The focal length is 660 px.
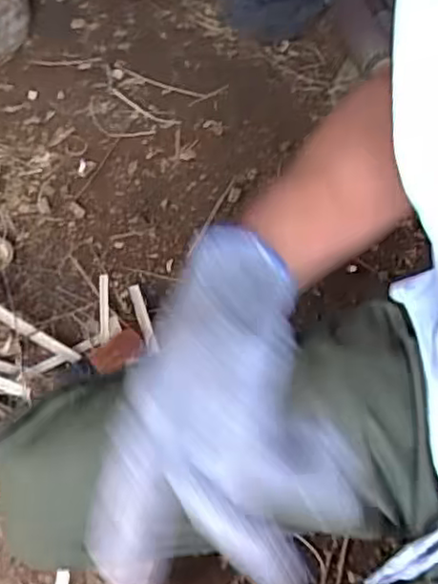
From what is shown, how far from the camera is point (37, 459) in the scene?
0.434 metres

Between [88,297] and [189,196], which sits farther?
[189,196]

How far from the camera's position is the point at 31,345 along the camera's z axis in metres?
0.882

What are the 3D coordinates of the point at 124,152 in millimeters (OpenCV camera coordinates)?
(-162, -239, 1105)

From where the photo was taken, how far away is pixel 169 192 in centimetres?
106.2

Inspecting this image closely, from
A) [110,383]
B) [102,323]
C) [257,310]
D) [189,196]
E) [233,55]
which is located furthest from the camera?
[233,55]

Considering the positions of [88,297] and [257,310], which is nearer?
[257,310]

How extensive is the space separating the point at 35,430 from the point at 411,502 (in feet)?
0.899

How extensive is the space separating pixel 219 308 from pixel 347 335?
0.657ft

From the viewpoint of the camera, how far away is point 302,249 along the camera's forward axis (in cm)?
40.7

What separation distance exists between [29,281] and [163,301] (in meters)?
0.206

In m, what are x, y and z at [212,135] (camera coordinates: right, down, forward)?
(-0.013, -0.270, 1.123)

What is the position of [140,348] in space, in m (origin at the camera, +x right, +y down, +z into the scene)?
(-0.105, 0.076, 0.871)

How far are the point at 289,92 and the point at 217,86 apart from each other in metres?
0.131

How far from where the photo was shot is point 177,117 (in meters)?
1.155

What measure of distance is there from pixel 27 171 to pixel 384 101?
31.28 inches

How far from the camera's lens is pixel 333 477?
34.4 centimetres

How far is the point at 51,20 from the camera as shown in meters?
1.277

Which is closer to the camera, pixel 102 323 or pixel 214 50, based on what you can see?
pixel 102 323

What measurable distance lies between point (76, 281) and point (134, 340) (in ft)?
0.527

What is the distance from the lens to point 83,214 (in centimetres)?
104.2

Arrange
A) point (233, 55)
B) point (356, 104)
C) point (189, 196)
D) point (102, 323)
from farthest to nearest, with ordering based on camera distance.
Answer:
point (233, 55) → point (189, 196) → point (102, 323) → point (356, 104)

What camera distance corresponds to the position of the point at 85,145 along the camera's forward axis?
111.9 cm
